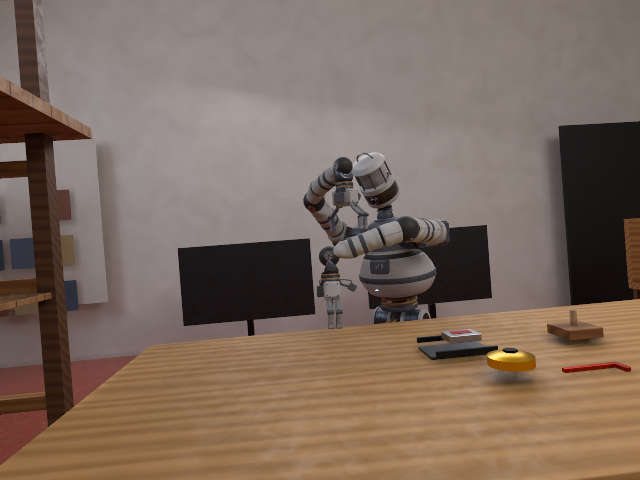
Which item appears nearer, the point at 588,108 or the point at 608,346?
the point at 608,346

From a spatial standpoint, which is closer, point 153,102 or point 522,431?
point 522,431

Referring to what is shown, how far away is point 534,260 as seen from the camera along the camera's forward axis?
4782 mm

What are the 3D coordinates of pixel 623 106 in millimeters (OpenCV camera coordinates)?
(3532, -1554, 4876)

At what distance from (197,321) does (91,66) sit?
300.9 centimetres

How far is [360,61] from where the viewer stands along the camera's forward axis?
4606 millimetres

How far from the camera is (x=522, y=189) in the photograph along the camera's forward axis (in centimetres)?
476.9

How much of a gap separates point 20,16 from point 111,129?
278.3 cm

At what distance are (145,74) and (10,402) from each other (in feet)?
11.89

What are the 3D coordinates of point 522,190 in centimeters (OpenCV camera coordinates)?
(230.5, -56.3, 476.9)

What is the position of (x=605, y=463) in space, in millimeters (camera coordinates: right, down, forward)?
(363, 284, 533)

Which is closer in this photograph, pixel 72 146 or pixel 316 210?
pixel 316 210

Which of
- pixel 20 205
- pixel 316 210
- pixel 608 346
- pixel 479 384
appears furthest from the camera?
pixel 20 205

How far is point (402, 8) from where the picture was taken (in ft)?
15.24

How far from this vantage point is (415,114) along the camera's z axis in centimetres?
466.0

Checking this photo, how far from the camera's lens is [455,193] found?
470.1 centimetres

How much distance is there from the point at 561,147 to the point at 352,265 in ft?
8.51

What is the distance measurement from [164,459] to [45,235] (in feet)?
4.96

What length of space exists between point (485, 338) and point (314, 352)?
18.67 inches

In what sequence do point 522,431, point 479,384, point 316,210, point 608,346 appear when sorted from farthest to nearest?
point 316,210 → point 608,346 → point 479,384 → point 522,431

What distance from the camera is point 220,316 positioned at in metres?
3.34

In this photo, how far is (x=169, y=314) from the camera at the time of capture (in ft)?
14.53

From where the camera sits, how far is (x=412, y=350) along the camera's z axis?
1.10 metres
